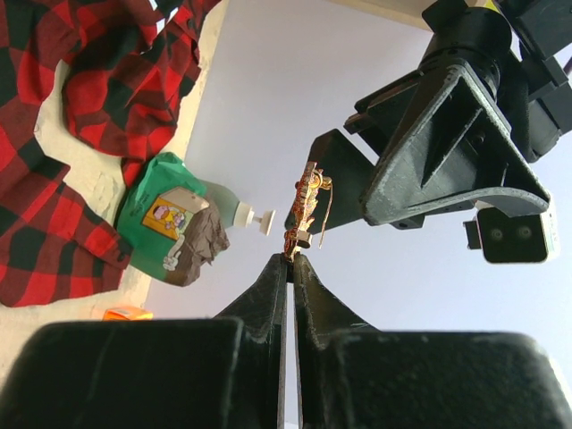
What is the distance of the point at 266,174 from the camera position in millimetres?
720

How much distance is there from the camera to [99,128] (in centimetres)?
38.1

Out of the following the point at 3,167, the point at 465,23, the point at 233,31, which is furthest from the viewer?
the point at 233,31

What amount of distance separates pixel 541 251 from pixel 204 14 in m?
0.579

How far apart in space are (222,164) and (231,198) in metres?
0.115

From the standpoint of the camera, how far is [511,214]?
0.684 feet

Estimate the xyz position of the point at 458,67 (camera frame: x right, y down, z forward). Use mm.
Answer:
(74, -68, 156)

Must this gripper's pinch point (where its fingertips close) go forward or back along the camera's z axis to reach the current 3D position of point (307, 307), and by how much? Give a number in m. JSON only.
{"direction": "back", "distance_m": 0.061}

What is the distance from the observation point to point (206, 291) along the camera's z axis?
72.4 cm

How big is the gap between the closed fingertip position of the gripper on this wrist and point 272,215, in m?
0.495

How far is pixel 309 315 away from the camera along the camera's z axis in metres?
0.082

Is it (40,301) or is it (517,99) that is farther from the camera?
(40,301)

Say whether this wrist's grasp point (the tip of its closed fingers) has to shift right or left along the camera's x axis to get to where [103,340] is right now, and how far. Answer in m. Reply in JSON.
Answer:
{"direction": "left", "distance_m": 0.017}

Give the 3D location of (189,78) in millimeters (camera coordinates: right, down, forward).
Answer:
(-171, -234, 576)

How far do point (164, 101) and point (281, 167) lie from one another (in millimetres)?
318

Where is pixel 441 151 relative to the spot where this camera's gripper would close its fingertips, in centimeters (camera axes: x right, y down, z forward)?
(7.1, -5.0, 1.3)

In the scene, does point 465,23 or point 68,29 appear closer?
point 465,23

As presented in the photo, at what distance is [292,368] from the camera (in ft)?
2.383

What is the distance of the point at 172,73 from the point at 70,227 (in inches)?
9.62

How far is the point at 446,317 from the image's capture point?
2.368ft

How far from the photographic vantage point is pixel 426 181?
15.9 cm

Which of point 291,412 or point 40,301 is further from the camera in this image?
point 291,412

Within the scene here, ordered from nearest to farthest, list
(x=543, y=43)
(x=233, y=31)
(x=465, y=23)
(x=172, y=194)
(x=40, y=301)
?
(x=543, y=43), (x=465, y=23), (x=40, y=301), (x=172, y=194), (x=233, y=31)

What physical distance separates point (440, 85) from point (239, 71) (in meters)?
0.633

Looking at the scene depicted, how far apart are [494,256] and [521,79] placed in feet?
0.409

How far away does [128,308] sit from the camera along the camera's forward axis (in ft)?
1.980

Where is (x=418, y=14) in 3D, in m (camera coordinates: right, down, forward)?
(0.198, -0.323, 0.547)
